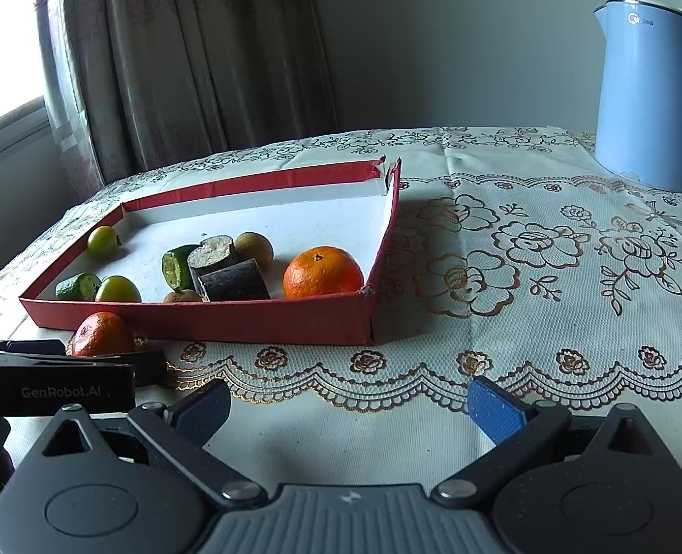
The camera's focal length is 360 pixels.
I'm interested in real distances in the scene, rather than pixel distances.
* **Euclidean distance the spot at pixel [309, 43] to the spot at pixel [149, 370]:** 1.268 m.
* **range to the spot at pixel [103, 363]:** 0.141 m.
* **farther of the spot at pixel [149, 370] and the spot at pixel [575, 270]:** The spot at pixel [575, 270].
